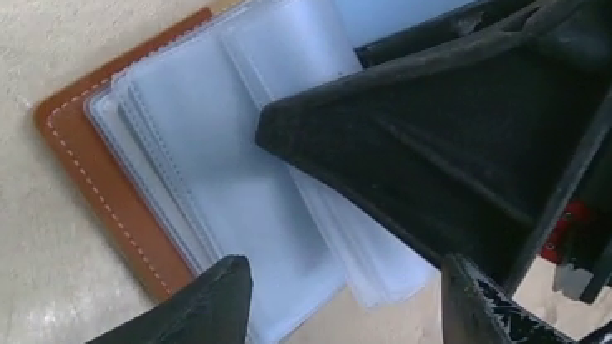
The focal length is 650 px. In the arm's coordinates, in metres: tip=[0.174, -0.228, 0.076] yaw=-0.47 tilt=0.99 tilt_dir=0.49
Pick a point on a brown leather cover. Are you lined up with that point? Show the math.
Brown leather cover: at (63, 122)
Spot straight below the gripper: (220, 232)
Offset right in the picture ~ -0.043 m
Offset up in the picture ~ 0.033 m
Picture right, in the arm's axes = (cos(yaw), sin(yaw)) = (cos(-0.47), sin(-0.47)) = (0.892, -0.453)
Picture up, in the arm's axes = (-sin(yaw), cos(yaw)) = (0.453, 0.892)
Move = offset right * picture right + offset up * picture up = -0.043 * (0.892, -0.453) + 0.033 * (0.453, 0.892) = (-0.023, 0.049) m
Target = tip + move = (0.174, -0.228) + (-0.023, 0.049) = (0.151, -0.179) m
Length of the move = sqrt((-0.023)**2 + 0.049**2) = 0.054 m
Lined up (within 0.02 m)? 0.054 >= 0.02, so no
